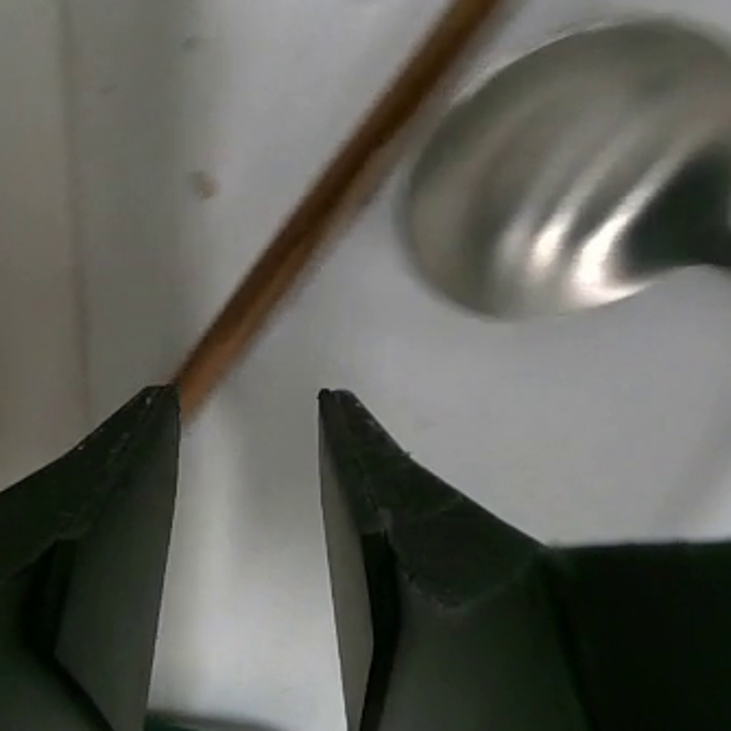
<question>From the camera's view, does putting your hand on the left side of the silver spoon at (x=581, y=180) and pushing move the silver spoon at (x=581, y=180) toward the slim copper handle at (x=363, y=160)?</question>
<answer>No.</answer>
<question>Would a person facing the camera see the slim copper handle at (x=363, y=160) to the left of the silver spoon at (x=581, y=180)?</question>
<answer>No.</answer>
